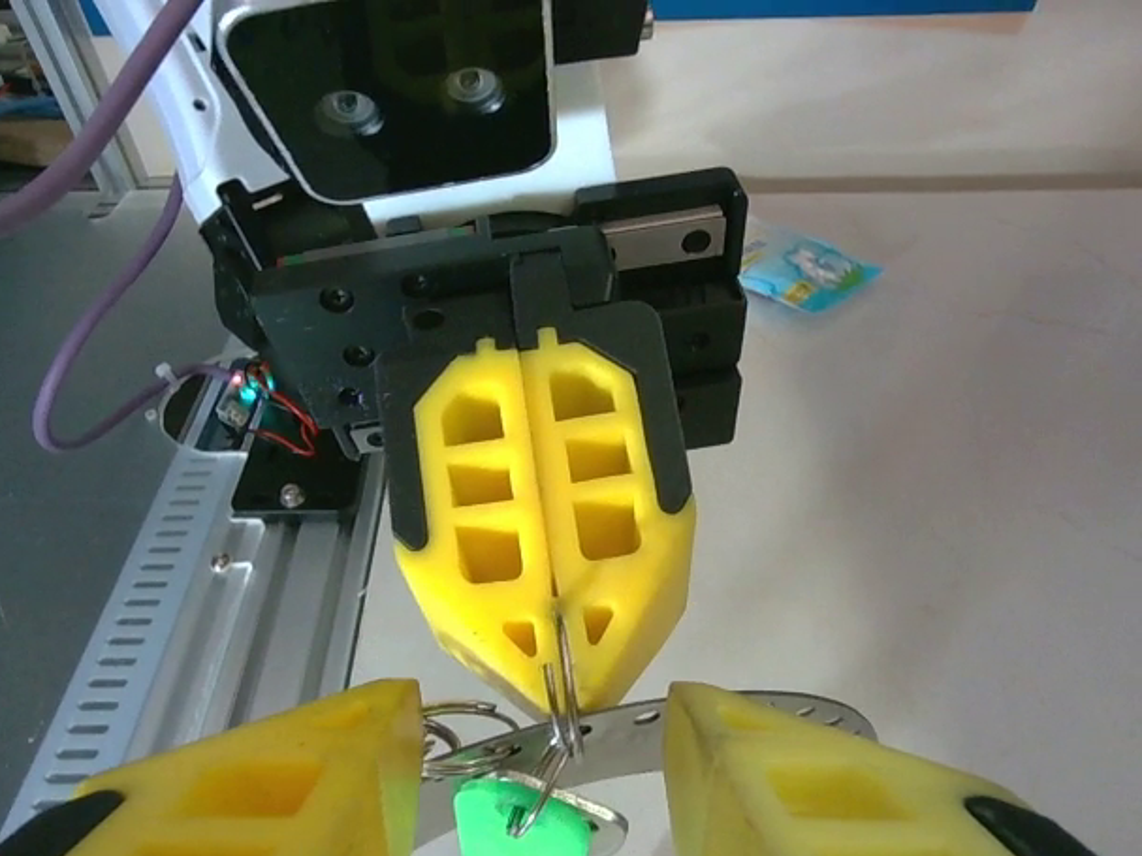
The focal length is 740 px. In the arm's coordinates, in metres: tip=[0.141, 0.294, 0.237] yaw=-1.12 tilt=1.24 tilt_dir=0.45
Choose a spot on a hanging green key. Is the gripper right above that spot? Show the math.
Hanging green key: at (520, 841)
Spot straight below the gripper: (546, 779)
Offset right in the image: about -0.003 m
Offset up in the image: about -0.007 m
Image right, in the arm's axes = (cos(yaw), sin(yaw)) = (cos(-1.12), sin(-1.12)) = (0.436, -0.900)
Image up, in the arm's axes = (-sin(yaw), cos(yaw)) = (0.900, 0.436)
Move = offset right * image right + offset up * image up = -0.003 * (0.436, -0.900) + (-0.007) * (0.900, 0.436) = (-0.008, 0.000) m
Goal = tip + move = (0.141, 0.294) + (-0.008, 0.000) = (0.133, 0.294) m
Distance to move = sqrt((-0.008)^2 + 0.000^2) = 0.008 m
Lined up (within 0.02 m)? 0.008 < 0.02, so yes
